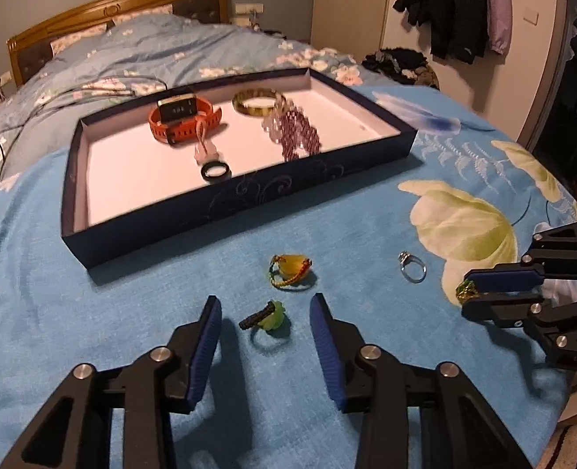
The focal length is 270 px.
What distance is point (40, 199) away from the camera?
170 mm

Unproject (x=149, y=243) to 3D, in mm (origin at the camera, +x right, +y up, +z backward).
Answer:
(-86, -6, -153)

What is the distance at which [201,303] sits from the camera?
135 millimetres

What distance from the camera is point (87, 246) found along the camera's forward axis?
12.6 cm

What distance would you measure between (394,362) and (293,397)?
58 mm

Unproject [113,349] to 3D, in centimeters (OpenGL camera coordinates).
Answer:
(-8.9, -6.0, -10.9)

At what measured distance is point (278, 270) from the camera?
154 mm

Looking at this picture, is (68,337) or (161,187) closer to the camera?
(68,337)

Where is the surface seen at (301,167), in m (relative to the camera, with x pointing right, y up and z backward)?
(0.009, 0.045, -0.180)

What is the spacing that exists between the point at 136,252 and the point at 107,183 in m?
0.086

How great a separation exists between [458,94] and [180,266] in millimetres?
1810

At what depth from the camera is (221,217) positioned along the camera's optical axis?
0.174 metres

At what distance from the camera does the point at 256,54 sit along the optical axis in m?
0.850

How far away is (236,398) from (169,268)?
0.083 meters

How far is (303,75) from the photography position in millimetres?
324

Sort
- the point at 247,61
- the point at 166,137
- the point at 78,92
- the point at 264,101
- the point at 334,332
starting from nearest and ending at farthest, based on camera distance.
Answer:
the point at 334,332 < the point at 166,137 < the point at 264,101 < the point at 78,92 < the point at 247,61

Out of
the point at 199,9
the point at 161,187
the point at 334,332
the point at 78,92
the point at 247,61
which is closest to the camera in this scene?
the point at 334,332

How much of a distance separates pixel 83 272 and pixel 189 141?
15.2 cm

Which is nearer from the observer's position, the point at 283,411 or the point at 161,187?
the point at 283,411

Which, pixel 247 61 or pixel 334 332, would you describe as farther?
pixel 247 61

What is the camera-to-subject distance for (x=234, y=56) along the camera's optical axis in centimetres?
85.6

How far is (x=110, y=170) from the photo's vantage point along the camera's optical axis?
0.650 ft

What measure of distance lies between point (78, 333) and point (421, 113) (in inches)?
18.09
